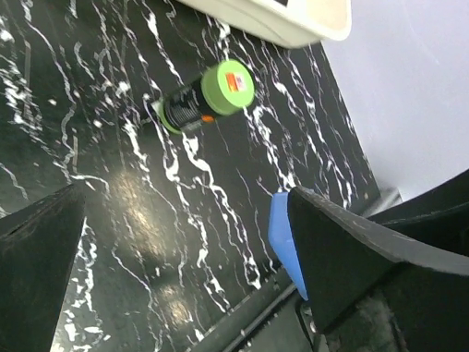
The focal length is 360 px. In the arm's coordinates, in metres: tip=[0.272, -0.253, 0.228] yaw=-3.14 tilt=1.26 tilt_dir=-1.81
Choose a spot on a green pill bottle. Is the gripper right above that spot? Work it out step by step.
Green pill bottle: at (222, 91)
Spot straight below the gripper: (38, 227)
Offset right in the image ≈ 0.120 m
Offset up in the image ≈ 0.126 m
Image right, in the arm's axes = (cos(yaw), sin(yaw)) = (cos(-3.14), sin(-3.14)) = (-1.000, -0.002)
Image up, in the arm's axes = (-sin(yaw), cos(yaw)) = (0.002, -1.000)
Move = offset right × image right + offset up × image up = 0.120 × (-1.000, -0.002) + 0.126 × (0.002, -1.000) = (-0.120, -0.126) m
Target = tip + move = (0.272, -0.253) + (-0.120, -0.126) = (0.152, -0.379) m
Length of the move = √((-0.120)² + (-0.126)²) = 0.174 m
Lined up (within 0.02 m)? 0.174 ≥ 0.02, so no
